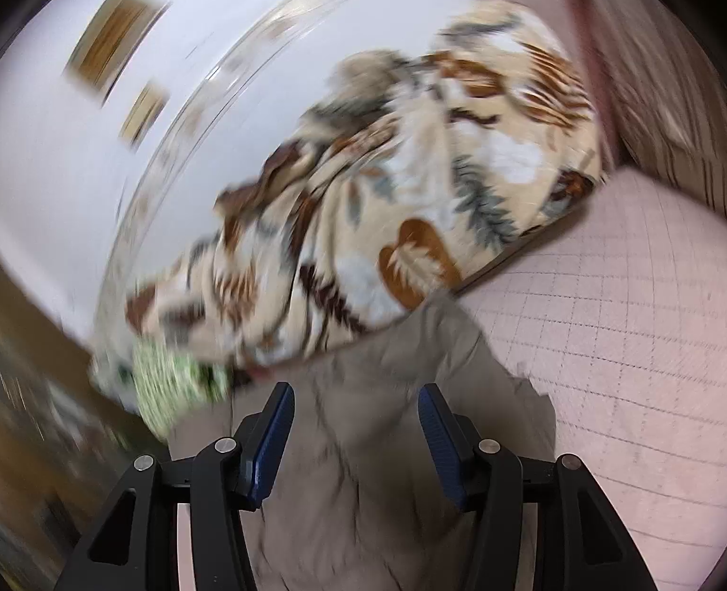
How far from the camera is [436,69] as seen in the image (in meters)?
0.366

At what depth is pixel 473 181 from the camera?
12.38 inches

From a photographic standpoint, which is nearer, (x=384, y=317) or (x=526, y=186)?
(x=526, y=186)

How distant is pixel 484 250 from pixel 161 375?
0.681 meters

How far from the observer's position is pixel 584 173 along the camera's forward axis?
25.6cm

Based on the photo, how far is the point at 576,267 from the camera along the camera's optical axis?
0.952ft

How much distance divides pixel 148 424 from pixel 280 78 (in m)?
1.003

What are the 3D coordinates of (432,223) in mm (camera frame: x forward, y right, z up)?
(347, 85, 89)

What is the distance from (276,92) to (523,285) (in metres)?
0.607

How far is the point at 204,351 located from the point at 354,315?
303 mm

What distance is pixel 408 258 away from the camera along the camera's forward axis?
1.239 ft

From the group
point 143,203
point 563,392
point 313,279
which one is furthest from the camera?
point 143,203

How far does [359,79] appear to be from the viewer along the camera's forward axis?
15.63 inches

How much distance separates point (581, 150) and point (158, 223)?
95.3 centimetres

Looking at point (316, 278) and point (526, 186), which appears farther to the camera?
point (316, 278)

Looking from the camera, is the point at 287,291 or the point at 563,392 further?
the point at 287,291

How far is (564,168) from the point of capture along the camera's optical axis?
0.269 meters

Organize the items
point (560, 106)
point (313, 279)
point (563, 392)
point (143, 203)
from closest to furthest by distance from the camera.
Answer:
1. point (563, 392)
2. point (560, 106)
3. point (313, 279)
4. point (143, 203)

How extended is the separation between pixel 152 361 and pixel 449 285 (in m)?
0.688

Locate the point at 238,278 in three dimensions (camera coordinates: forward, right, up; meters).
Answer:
(0.512, -0.233, 0.034)

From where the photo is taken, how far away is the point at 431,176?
0.337 meters

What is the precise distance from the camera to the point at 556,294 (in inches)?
11.51

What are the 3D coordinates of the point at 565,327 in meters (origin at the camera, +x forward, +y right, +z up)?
(0.258, 0.218, -0.031)
